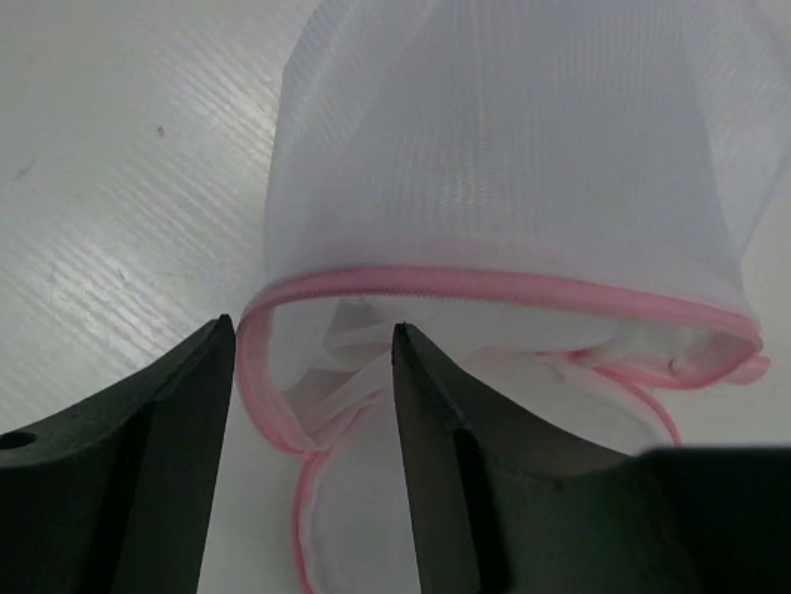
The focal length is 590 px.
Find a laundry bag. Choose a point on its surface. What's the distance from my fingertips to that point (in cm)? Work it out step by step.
Where the fingertips would meet: at (311, 333), depth ≈ 14.9 cm
Laundry bag: at (543, 114), depth ≈ 21.9 cm
Forward = object depth − fingertip depth = 21.9 − 14.9 = 7.0 cm
Right of the fingertips ≈ 8.5 cm
Down from the fingertips ≈ -7.4 cm
Straight-line distance = √(forward² + right² + down²) = √(7.0² + 8.5² + (-7.4)²) = 13.3 cm
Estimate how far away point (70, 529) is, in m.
0.061
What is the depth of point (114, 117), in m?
0.214
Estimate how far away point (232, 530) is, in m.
0.233
